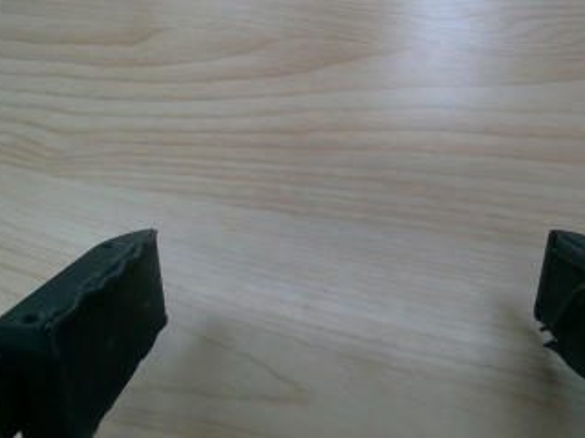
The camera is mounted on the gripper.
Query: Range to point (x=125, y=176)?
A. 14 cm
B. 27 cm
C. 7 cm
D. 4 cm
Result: A
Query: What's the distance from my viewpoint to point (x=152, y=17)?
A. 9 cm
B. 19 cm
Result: B
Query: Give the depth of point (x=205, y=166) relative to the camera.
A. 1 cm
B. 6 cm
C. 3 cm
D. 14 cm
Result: D
